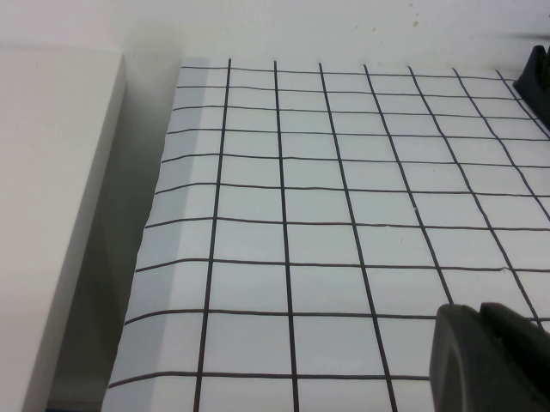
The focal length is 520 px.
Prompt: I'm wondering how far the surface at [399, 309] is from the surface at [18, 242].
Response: 10.3 inches

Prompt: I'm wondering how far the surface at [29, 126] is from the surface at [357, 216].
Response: 11.4 inches

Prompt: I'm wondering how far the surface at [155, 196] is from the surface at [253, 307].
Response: 5.3 inches

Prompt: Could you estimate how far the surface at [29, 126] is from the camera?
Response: 17.9 inches

